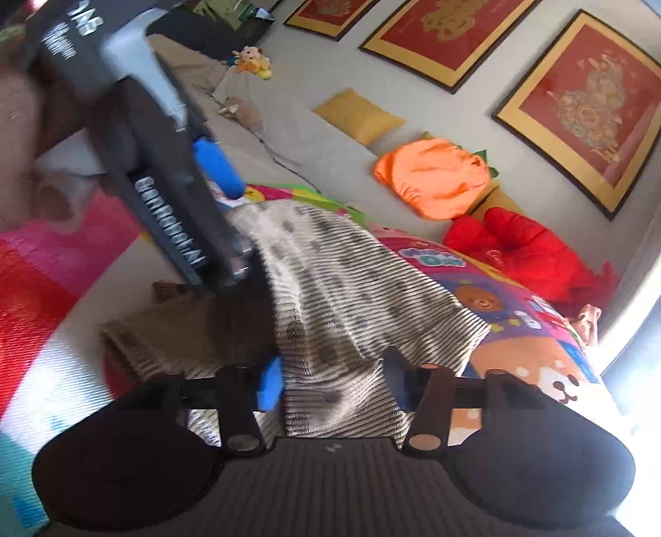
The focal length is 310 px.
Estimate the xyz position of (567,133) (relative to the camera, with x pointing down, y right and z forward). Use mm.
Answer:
(-635, 998, 940)

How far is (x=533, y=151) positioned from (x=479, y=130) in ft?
0.864

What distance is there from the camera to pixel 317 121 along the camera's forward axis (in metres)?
1.369

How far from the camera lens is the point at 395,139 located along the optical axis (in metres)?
1.357

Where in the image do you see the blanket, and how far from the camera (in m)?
(517, 314), 0.428 m

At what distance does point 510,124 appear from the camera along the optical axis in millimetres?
1078

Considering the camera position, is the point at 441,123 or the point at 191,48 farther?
the point at 191,48

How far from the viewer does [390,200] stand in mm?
1084

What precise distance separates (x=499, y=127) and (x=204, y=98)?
150.4 centimetres

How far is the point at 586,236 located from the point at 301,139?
1343 mm

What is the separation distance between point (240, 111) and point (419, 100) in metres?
0.884

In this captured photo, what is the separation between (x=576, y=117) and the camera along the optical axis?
0.905 meters

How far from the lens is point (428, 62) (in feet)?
4.129

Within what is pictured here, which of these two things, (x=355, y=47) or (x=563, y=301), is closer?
(x=563, y=301)

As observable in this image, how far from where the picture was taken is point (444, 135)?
1.244m

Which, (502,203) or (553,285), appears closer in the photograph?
(553,285)

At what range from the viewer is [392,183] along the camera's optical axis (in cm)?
106.2

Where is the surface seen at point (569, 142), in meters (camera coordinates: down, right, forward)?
(-0.591, 1.000, 0.940)
